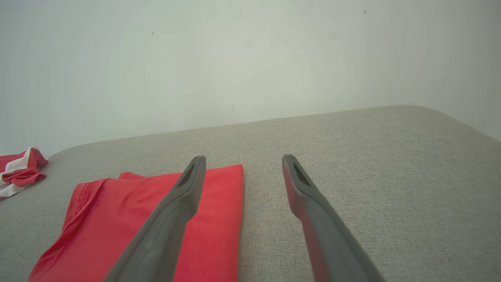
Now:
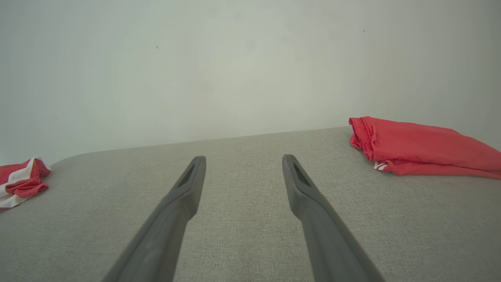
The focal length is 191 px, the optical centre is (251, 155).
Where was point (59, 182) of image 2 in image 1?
[56, 171]
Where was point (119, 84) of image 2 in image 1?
[115, 73]
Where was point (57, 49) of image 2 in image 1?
[51, 39]
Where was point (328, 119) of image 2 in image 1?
[328, 105]
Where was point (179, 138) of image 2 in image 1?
[178, 127]
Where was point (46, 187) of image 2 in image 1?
[43, 176]
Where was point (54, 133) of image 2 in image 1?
[51, 126]
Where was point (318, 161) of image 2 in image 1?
[319, 143]
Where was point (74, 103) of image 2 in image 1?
[71, 94]
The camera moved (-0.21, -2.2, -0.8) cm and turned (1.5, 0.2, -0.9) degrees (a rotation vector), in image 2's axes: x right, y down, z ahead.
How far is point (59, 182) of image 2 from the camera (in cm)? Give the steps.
In image 1: (56, 171)
Lens distortion: too large to triangulate
Depth by eye ≈ 41.8 cm
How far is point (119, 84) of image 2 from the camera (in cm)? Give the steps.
In image 1: (115, 73)
Lens distortion: small
Corrected for the turn = (115, 73) rotated by (-1.5, -0.2, 0.9) degrees = (117, 77)
Disparity in y = 77 - 84 = -7 px, too small to triangulate
Depth by eye ≈ 61.3 cm
